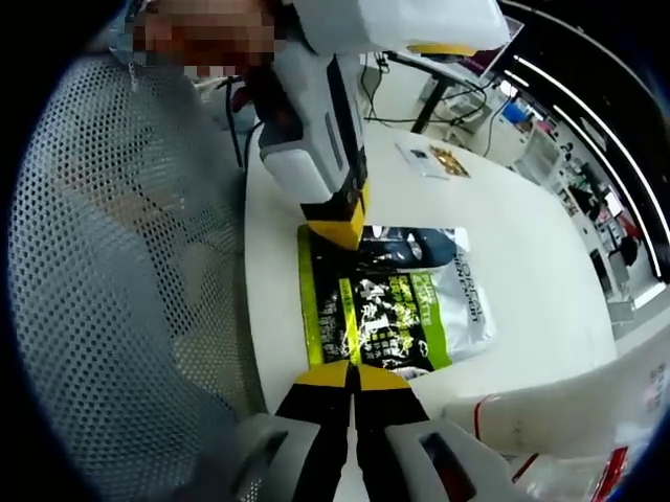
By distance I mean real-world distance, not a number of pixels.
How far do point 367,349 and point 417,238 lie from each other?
10.4cm

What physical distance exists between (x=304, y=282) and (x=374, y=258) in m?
0.055

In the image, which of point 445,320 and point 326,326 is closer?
point 326,326

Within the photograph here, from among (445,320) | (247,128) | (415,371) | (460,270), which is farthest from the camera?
(247,128)

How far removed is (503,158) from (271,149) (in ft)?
8.902

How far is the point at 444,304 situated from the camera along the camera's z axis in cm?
15.6

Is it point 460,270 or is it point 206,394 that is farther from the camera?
point 460,270

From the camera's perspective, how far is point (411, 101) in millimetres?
1440

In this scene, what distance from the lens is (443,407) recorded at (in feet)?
0.393

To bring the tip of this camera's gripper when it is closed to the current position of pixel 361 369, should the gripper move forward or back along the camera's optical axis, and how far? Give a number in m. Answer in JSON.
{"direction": "back", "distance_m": 0.028}

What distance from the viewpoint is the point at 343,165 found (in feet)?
0.302

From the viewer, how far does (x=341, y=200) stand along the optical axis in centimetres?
10.0

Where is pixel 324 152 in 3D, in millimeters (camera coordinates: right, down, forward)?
(-9, -39, 73)

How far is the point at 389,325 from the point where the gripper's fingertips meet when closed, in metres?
0.023

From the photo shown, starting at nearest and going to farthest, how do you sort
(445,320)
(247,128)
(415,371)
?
(415,371) → (445,320) → (247,128)

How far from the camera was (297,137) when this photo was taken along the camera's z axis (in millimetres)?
66

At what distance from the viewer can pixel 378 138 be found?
263 millimetres

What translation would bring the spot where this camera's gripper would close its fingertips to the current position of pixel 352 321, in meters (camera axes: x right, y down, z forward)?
(-0.009, -0.018, 0.006)

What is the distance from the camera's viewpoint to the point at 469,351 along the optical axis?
14.5cm

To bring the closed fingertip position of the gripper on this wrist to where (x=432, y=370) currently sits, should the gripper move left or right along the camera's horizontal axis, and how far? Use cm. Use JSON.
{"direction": "right", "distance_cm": 4.6}

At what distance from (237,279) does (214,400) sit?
0.259ft

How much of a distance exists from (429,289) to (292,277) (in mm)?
100

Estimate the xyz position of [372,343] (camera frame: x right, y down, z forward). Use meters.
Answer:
(0.014, 0.051, 0.129)

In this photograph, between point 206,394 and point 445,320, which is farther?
point 445,320

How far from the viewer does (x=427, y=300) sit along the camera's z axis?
6.06 inches

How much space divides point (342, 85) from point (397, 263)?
126 millimetres

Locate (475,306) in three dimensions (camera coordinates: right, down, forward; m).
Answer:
(0.109, 0.039, 0.165)
